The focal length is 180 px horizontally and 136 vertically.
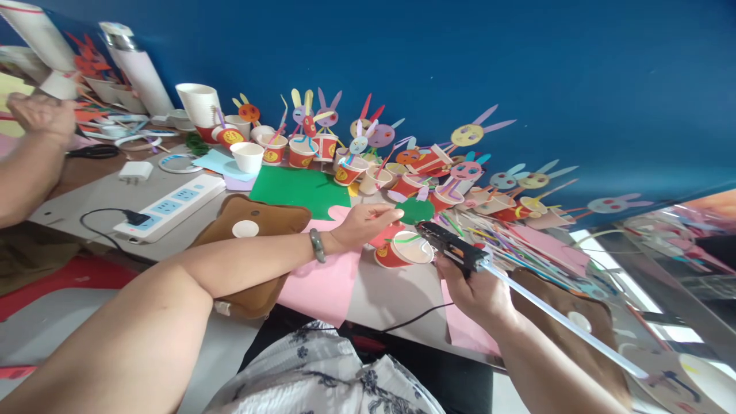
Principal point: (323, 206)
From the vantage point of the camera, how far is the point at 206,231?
0.964ft

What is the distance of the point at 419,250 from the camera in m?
0.299

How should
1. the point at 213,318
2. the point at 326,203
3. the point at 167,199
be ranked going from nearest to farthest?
the point at 167,199
the point at 326,203
the point at 213,318

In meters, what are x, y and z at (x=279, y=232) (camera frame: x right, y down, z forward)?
(-0.074, 0.057, 0.305)

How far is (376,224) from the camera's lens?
249 mm

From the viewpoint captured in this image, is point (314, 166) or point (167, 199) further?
point (314, 166)

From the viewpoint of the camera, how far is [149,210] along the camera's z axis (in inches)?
12.11

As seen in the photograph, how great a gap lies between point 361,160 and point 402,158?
9.9 cm

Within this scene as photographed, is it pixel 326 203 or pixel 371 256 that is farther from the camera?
pixel 326 203

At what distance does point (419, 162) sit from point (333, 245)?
36.4 cm

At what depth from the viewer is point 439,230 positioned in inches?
8.83

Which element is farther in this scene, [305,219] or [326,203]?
[326,203]

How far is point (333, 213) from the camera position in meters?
0.413

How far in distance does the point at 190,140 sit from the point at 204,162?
0.250 feet

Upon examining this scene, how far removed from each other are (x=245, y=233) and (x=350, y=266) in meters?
0.200

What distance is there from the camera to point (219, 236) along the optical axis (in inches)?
11.17

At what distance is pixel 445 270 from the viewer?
224mm

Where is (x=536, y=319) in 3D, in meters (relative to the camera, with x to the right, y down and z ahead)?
(0.379, 0.268, 0.327)

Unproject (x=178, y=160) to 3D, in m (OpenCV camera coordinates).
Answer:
(-0.346, -0.145, 0.436)

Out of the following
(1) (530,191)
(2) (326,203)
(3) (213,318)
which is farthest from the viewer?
(3) (213,318)

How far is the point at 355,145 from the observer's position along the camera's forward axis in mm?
423

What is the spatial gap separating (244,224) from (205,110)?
0.379m

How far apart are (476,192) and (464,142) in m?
0.195
